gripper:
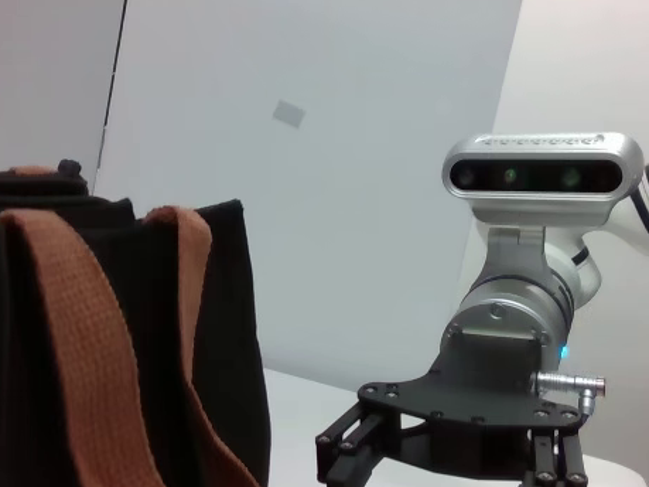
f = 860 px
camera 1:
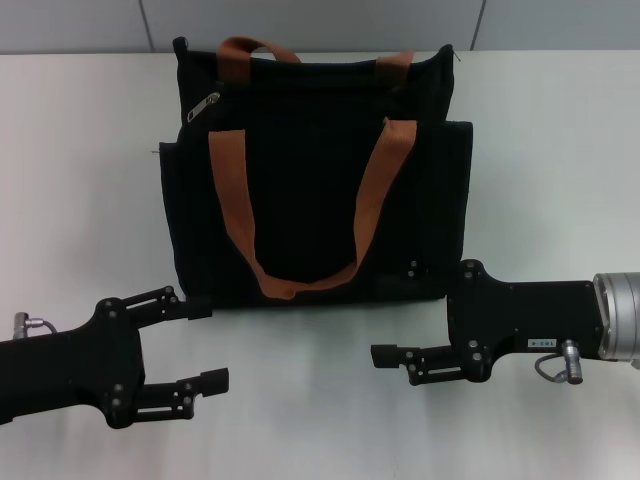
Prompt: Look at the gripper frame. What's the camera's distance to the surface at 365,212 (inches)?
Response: 34 in

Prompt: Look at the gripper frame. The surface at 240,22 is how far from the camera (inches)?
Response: 35 in

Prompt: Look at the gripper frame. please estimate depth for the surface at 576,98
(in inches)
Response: 70 in

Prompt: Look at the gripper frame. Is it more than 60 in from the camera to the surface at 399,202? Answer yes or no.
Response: no

